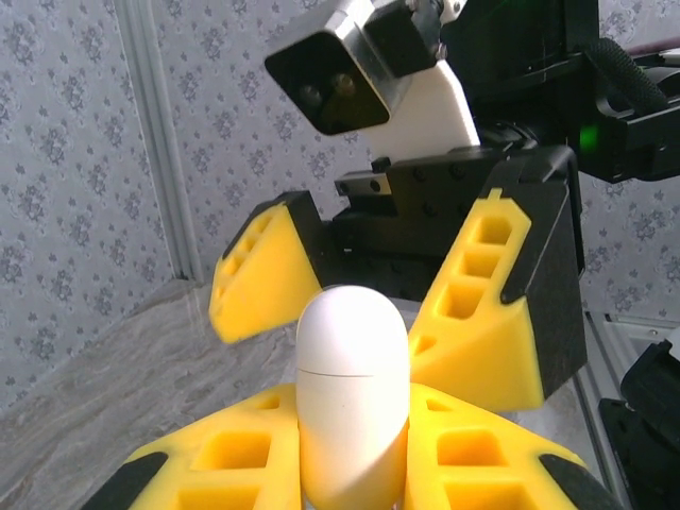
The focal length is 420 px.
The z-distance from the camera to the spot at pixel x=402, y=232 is 7.3 inches.
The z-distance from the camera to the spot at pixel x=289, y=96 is 6.2 inches.
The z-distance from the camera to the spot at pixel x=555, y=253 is 4.2 inches.
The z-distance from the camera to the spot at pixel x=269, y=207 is 7.6 inches.
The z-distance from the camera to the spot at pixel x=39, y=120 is 22.3 inches.
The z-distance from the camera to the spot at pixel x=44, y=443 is 19.1 inches.
